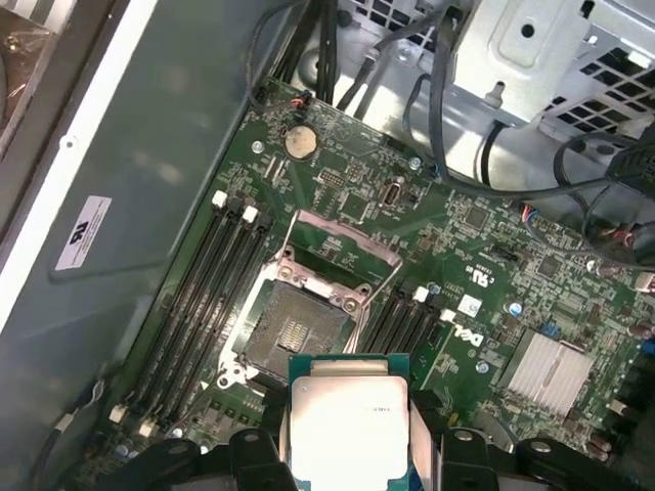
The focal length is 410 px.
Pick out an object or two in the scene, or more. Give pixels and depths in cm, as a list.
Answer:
- green motherboard (491, 267): 26.8 cm
- finned heatsink (548, 368): 26.0 cm

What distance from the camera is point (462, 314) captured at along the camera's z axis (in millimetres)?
269

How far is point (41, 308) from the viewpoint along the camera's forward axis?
149 millimetres

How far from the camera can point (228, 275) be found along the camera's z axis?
26.3cm

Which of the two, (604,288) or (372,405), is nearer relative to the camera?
(372,405)

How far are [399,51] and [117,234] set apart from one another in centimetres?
21.3

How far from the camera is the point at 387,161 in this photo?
264mm

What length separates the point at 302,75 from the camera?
27.7 cm

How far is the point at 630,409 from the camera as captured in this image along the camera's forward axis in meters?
0.27

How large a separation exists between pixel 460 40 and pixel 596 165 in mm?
165

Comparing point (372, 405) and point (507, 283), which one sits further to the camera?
point (507, 283)

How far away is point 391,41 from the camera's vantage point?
0.27 m

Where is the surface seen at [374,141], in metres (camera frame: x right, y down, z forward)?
(0.030, -0.071, 0.263)

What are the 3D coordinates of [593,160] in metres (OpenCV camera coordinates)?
(0.188, -0.064, 0.283)

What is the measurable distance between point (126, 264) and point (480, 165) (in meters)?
0.23

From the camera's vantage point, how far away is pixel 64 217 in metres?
0.14

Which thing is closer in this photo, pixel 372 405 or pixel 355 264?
pixel 372 405
